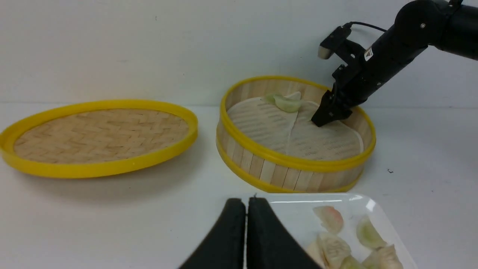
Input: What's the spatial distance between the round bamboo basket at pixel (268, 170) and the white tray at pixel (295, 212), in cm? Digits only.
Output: 6.9
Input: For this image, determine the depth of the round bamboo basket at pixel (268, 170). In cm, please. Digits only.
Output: 48.9
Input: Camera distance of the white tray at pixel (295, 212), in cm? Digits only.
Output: 48.0
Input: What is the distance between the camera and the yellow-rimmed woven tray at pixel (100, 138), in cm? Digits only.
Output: 52.4
